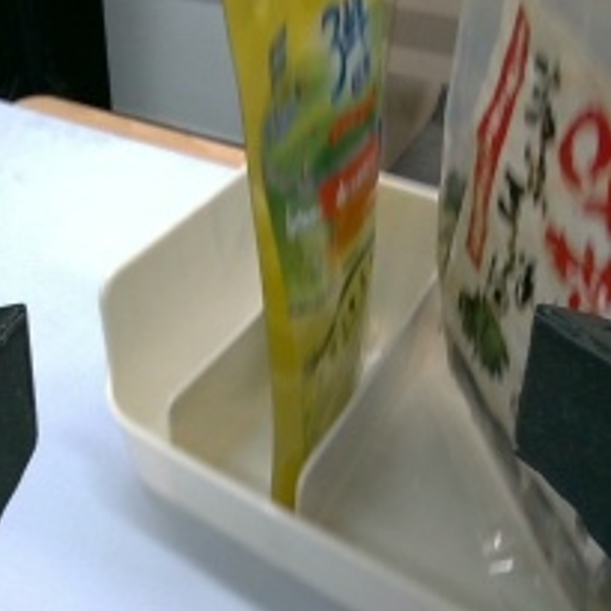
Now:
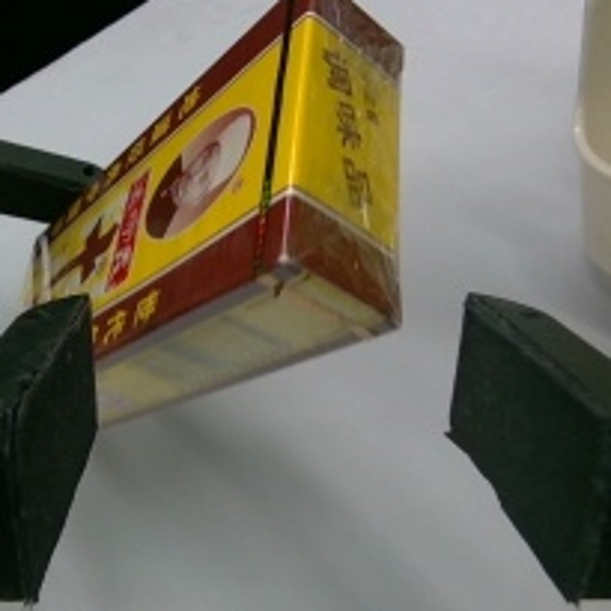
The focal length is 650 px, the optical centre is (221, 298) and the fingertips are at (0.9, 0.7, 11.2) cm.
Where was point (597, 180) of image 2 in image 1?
[120, 428]
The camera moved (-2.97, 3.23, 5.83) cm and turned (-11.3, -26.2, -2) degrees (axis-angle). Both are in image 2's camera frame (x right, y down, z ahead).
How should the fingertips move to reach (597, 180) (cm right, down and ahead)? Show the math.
Match in image 1: (120, 428)
Lens distortion: small
Without the rotation = (120, 428) rotated by (11.3, 26.2, 2) degrees = (422, 300)
Parallax in x = 422 - 597 = -175 px
Pixels from centre = 422 - 221 = 201 px
Depth = (focal length * move right - pixels from centre * move ahead) / parallax = (650 * (-2.97) - 201 * 5.83) / (-175) = (-1930.5 - 1171.83) / (-175) = -3102.33 / (-175) = 17.7 cm
Right of the camera = (x - centre x) * depth / focal length = (597 - 221) * 17.7 / 650 = 10.2 cm
Down from the camera = (y - centre y) * depth / focal length = (180 - 298) * 17.7 / 650 = -3.2 cm
From the fingertips = (right, down, depth) - fingertips = (10.2, -3.2, 17.7) - (0.9, 0.7, 11.2) = (9.3, -3.9, 6.5) cm
Between the fingers? no
